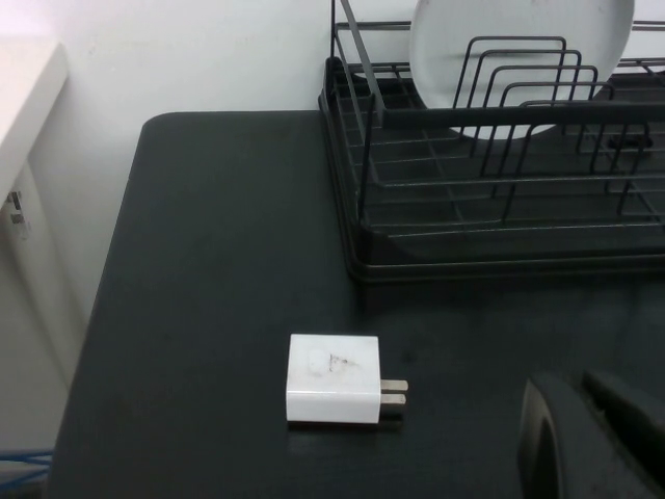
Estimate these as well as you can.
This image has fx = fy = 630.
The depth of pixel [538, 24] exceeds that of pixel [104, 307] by 0.117 metres.
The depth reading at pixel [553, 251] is 0.475 metres.
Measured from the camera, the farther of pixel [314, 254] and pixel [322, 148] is pixel [322, 148].
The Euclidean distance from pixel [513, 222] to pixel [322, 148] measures 0.220 metres.
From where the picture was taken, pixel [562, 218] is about 0.507 metres away.
